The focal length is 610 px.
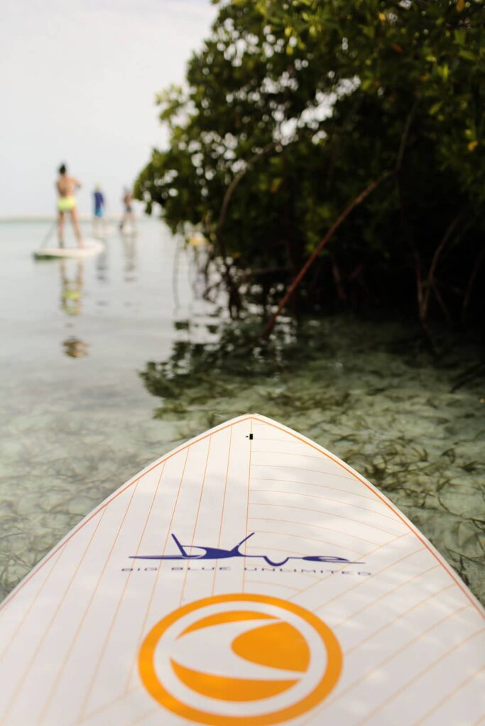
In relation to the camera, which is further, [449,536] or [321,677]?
[449,536]

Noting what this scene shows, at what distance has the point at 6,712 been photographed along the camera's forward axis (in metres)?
1.15

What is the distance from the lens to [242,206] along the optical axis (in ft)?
19.0

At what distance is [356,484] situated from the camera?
74.5 inches

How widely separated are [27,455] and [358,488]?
1.58 meters

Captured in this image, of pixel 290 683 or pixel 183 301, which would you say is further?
pixel 183 301

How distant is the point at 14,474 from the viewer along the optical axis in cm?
253

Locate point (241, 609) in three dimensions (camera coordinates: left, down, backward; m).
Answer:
(0.00, 0.56, -1.39)

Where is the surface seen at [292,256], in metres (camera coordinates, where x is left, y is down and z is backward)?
(-0.44, -0.94, -5.36)

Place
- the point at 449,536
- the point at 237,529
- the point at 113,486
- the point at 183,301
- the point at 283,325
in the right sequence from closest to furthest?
the point at 237,529 < the point at 449,536 < the point at 113,486 < the point at 283,325 < the point at 183,301

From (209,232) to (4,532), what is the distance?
4461mm

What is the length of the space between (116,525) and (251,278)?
646 centimetres

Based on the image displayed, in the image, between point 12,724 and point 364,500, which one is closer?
point 12,724

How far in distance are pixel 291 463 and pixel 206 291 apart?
5.18 metres

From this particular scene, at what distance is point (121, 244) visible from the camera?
19.2 metres

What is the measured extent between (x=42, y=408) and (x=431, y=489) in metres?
2.12

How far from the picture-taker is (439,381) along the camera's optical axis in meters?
3.78

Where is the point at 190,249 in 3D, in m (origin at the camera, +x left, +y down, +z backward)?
(1.51, -3.33, -17.72)

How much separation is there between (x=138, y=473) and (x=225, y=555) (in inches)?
21.5

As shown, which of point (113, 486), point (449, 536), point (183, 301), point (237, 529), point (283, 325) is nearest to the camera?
point (237, 529)

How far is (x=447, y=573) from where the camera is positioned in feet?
4.91

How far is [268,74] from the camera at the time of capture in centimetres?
524

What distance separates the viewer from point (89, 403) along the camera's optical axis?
348 cm
